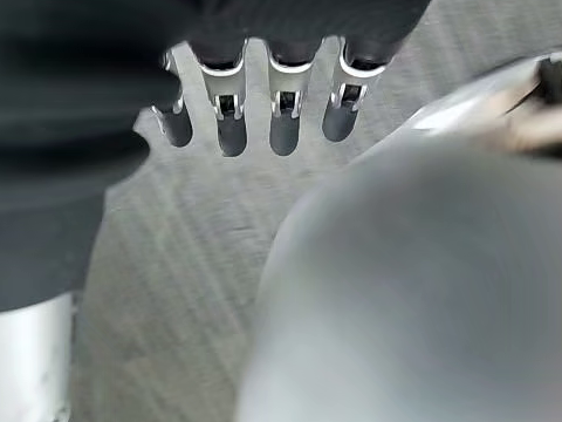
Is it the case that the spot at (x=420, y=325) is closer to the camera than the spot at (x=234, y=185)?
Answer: Yes.
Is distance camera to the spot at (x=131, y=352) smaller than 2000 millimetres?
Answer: Yes.
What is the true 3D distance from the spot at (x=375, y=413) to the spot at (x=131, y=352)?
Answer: 922 millimetres.
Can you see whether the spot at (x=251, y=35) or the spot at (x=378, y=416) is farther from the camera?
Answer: The spot at (x=378, y=416).
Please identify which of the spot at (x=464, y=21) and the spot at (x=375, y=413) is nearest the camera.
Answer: The spot at (x=375, y=413).
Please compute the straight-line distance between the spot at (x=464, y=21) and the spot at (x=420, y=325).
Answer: 551 millimetres.
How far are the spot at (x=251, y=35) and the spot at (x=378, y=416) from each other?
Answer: 144 millimetres.
